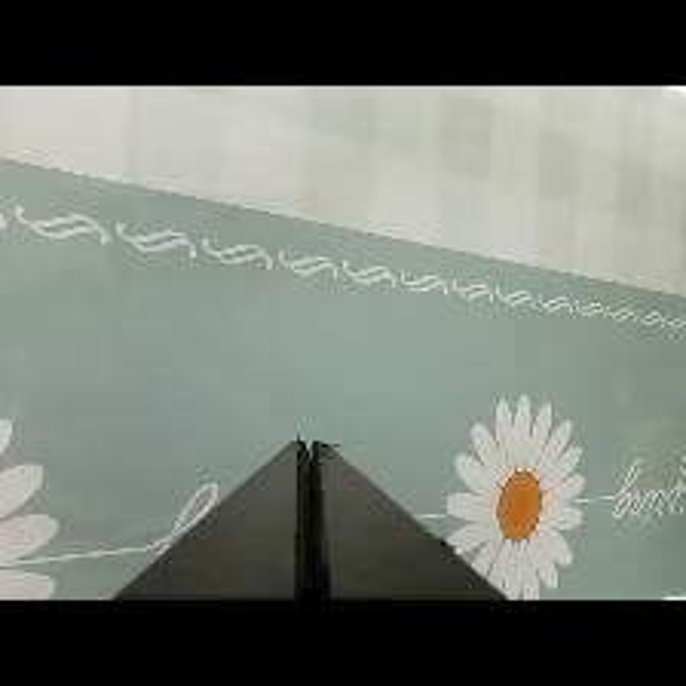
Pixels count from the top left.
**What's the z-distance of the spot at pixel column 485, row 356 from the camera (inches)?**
approx. 14.8 in

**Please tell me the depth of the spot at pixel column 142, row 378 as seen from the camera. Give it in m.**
approx. 0.265 m

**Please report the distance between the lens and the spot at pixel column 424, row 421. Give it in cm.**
approx. 35.1 cm

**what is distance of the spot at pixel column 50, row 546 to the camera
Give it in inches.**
approx. 9.7 in

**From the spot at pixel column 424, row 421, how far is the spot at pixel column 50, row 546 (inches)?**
approx. 7.0 in

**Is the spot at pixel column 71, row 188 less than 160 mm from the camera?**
no

